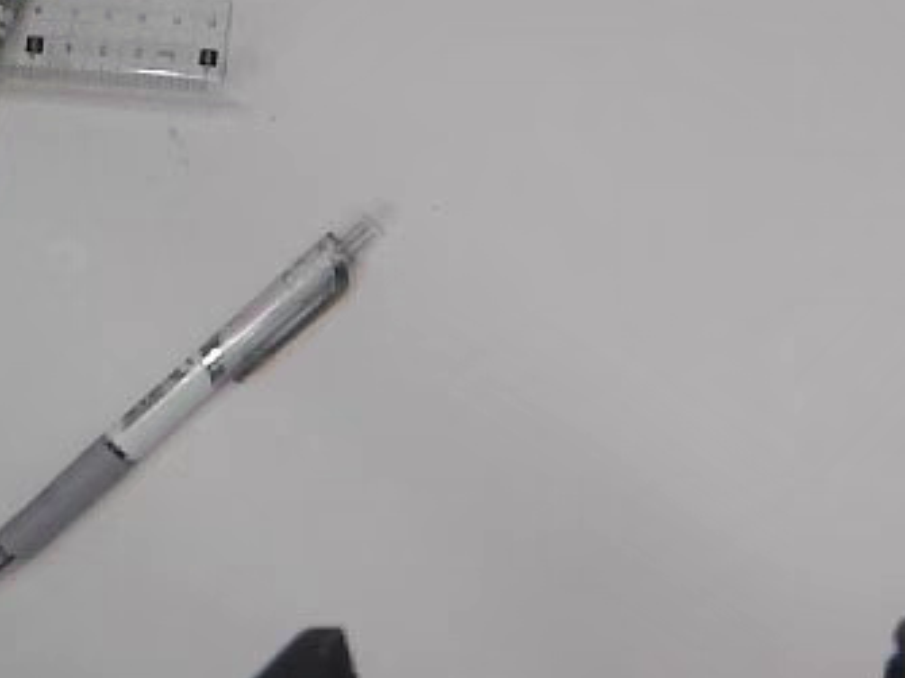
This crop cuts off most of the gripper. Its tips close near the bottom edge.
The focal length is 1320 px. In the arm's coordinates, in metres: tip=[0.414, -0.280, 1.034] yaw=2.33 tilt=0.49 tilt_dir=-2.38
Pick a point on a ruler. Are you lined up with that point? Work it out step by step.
Ruler: pixel (76, 36)
Going straight down, the gripper lands at: (594, 532)
Gap right in the picture ~ -0.150 m
Gap up in the picture ~ 0.144 m
Picture right, in the arm's axes = (cos(yaw), sin(yaw)) = (cos(2.33), sin(2.33)) = (-0.688, 0.725)
Picture up, in the arm's axes = (-sin(yaw), cos(yaw)) = (-0.725, -0.688)
Move = gap right * picture right + gap up * picture up = -0.150 * (-0.688, 0.725) + 0.144 * (-0.725, -0.688) = (-0.001, -0.208) m
Goal = tip + move = (0.414, -0.280) + (-0.001, -0.208) = (0.413, -0.488) m
Distance to move = sqrt((-0.001)**2 + (-0.208)**2) = 0.208 m
Lined up (within 0.02 m)? 0.208 >= 0.02, so no
